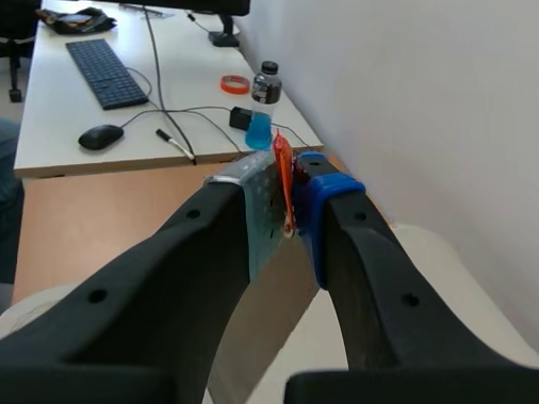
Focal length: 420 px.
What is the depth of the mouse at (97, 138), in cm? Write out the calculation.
Physical size: about 9.4 cm
Edge pixels: (82, 146), (121, 127)
Size in the image = sqrt((121 - 82)^2 + (146 - 127)^2) = 43 px
Distance = focal length * physical size / size in the image = 420 * 9.4 / 43 = 91.8 cm
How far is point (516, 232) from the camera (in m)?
0.648
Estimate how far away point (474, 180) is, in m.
0.713
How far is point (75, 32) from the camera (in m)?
1.308
